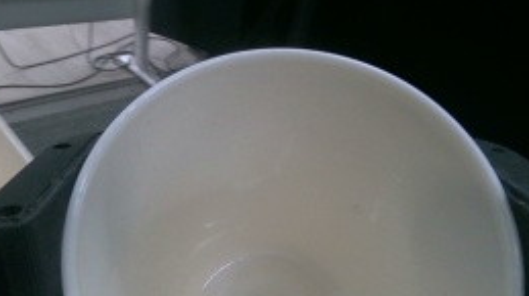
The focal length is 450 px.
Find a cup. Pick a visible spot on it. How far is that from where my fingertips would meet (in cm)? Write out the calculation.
Where the fingertips would meet: at (280, 231), depth ≈ 11.4 cm
Cup: at (291, 254), depth ≈ 12.2 cm
Ahead = object depth - fingertip depth = 12.2 - 11.4 = 0.8 cm
Right of the fingertips ≈ 0.4 cm
Down from the fingertips ≈ 0.7 cm
Distance = sqrt(ahead^2 + right^2 + down^2) = sqrt(0.8^2 + 0.4^2 + 0.7^2) = 1.1 cm
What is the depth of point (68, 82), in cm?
179.6
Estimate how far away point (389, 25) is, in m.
1.244
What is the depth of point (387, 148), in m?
0.098
